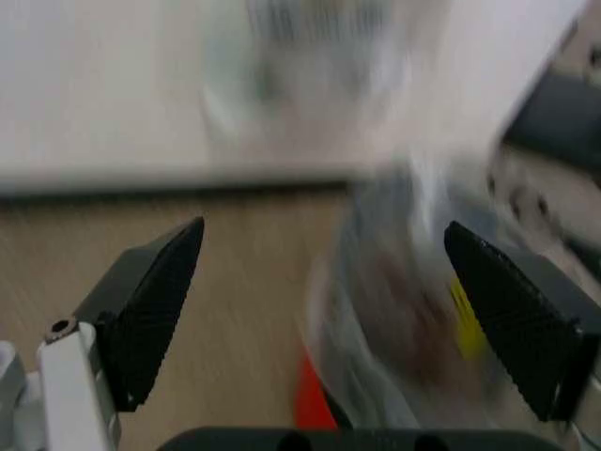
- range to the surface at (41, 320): 40.7 cm
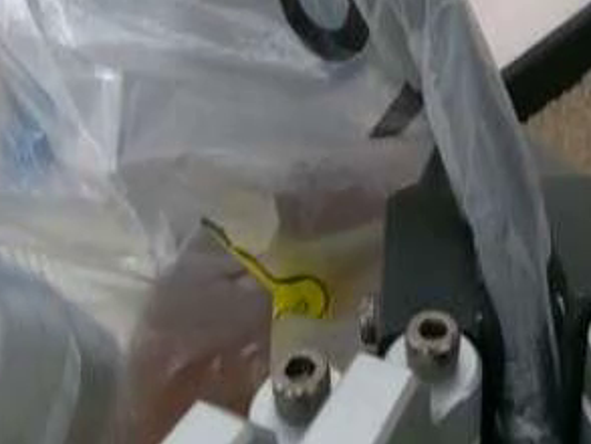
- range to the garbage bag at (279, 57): 14.0 cm
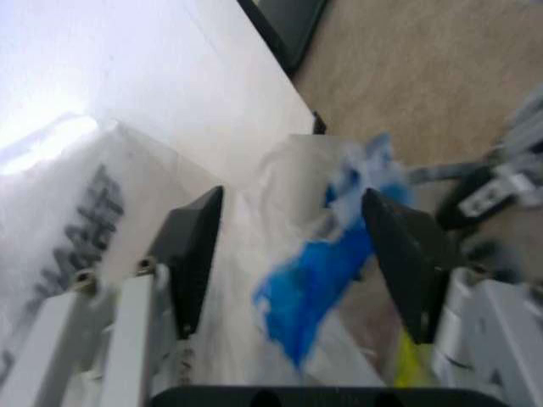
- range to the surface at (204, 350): 36.5 cm
